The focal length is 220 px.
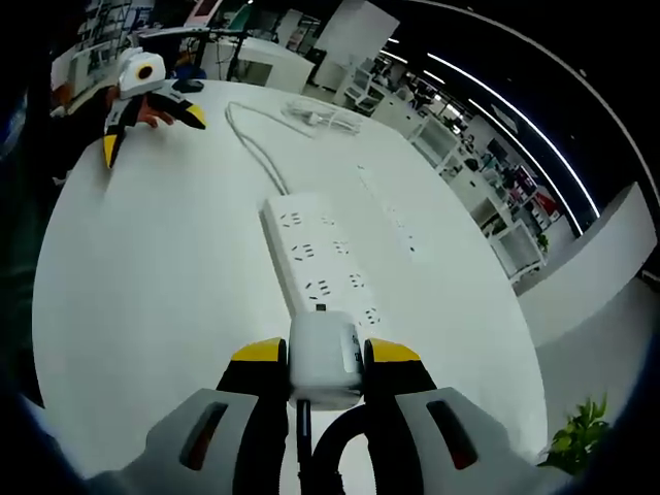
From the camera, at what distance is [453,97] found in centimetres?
375.7

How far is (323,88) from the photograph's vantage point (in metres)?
3.770

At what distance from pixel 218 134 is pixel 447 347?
1.871 feet

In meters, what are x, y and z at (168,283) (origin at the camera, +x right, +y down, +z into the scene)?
(-0.156, 0.035, 0.171)

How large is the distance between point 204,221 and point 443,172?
2.491 meters

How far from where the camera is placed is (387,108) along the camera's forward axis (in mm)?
2504

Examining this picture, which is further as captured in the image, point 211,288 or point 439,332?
point 439,332

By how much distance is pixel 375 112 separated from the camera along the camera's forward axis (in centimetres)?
264.0

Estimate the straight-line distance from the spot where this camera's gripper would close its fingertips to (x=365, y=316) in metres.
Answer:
0.107

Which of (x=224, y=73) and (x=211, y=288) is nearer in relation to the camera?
(x=211, y=288)

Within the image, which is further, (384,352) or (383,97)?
(383,97)

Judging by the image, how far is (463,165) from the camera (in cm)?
186.5

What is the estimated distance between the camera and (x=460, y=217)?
689mm

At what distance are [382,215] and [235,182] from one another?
0.929 ft

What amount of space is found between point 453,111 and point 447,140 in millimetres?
3649

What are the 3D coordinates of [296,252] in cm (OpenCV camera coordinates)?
(-3.6, 0.5, 24.7)

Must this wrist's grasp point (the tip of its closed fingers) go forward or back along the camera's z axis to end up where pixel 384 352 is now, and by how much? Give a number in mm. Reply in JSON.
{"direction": "back", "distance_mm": 36}

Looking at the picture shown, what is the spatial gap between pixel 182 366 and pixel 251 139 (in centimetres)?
39.7

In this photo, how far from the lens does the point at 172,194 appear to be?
224 mm

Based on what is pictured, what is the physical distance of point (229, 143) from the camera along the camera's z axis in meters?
0.339

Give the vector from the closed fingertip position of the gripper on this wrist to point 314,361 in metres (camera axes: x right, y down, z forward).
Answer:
(-0.017, -0.006, -0.043)

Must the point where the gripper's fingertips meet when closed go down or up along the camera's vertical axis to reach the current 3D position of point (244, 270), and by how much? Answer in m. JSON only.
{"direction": "up", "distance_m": 0.030}

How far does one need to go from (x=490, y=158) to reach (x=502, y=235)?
143.57 inches

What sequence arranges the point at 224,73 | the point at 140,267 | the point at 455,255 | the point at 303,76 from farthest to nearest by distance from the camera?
the point at 303,76 > the point at 224,73 > the point at 455,255 > the point at 140,267

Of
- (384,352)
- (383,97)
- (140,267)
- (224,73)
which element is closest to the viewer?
(384,352)

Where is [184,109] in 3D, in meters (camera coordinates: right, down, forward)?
(-0.212, -0.203, 0.220)

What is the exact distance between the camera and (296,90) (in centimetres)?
189.3
